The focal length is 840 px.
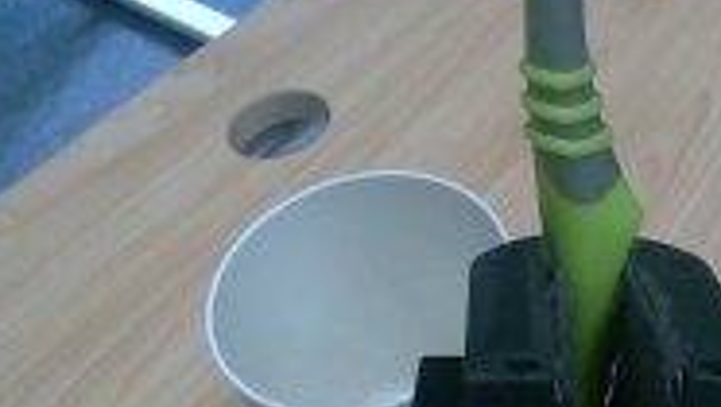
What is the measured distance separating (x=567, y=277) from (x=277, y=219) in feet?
0.441

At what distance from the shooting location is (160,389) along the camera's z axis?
0.320 metres

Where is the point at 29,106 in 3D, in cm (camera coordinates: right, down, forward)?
(-57.2, -16.4, 162.6)

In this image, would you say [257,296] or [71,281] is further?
[71,281]

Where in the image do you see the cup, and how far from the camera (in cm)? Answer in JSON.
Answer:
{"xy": [350, 304], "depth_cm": 25.0}

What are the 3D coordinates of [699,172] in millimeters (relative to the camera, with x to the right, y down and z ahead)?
(141, -14, 336)

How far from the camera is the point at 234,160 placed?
406 mm

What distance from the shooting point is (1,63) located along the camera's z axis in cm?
174.9

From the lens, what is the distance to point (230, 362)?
0.202 metres

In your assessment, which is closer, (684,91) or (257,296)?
(257,296)

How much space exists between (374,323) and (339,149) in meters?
0.151

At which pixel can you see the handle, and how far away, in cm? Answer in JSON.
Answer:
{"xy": [567, 114], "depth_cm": 9.3}

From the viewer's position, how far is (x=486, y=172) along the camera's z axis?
364 mm

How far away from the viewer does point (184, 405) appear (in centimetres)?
31.2

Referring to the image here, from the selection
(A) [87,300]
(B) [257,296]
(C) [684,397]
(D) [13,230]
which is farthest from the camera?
(D) [13,230]

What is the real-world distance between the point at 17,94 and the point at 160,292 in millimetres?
1423

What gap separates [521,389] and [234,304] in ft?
0.489

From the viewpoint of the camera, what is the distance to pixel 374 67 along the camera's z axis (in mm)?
433

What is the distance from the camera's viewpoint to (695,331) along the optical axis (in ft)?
0.264
